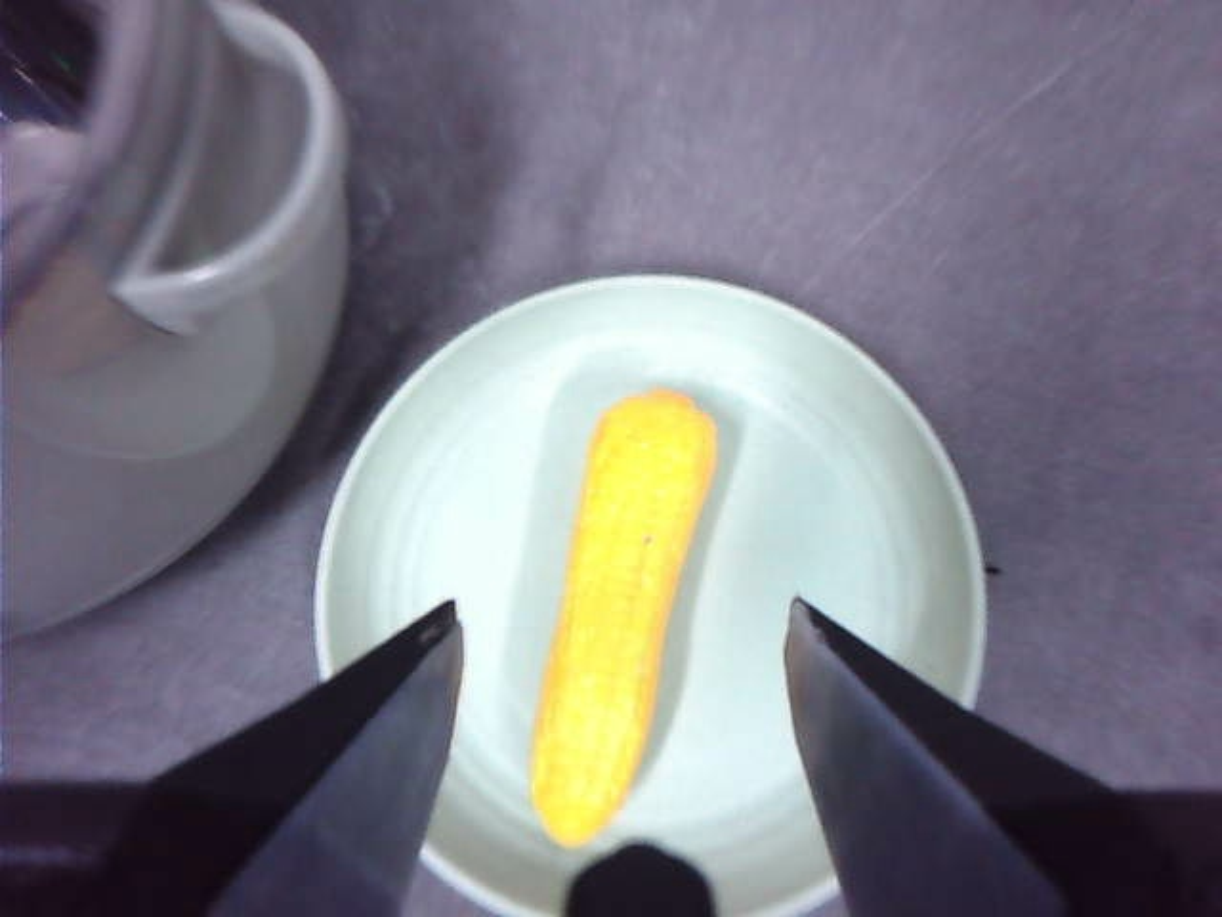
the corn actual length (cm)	13.1
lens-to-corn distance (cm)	24.2
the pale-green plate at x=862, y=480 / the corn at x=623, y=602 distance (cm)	9.2
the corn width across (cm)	3.0
